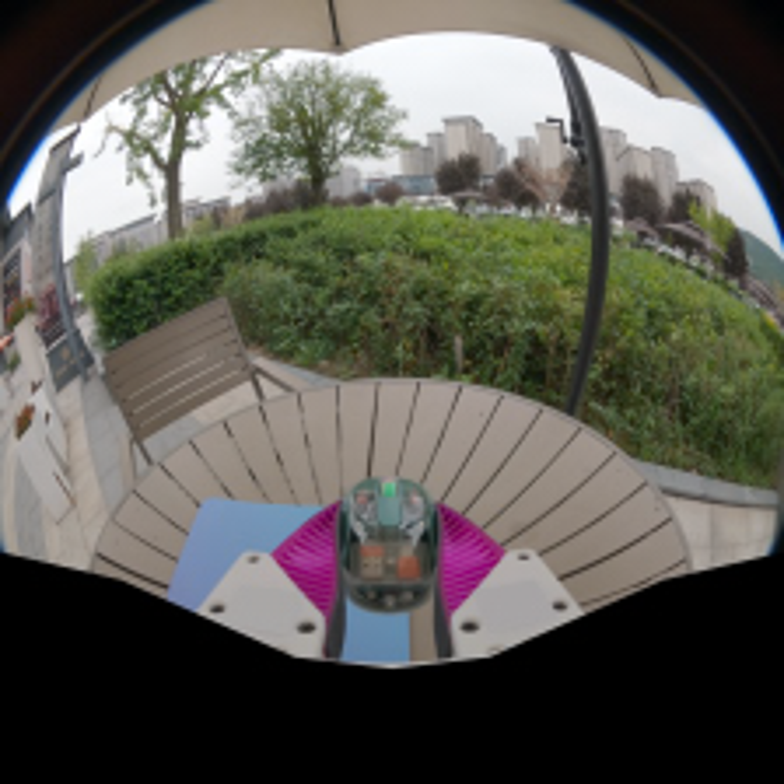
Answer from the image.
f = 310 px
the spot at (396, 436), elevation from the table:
0 mm
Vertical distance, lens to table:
289 mm
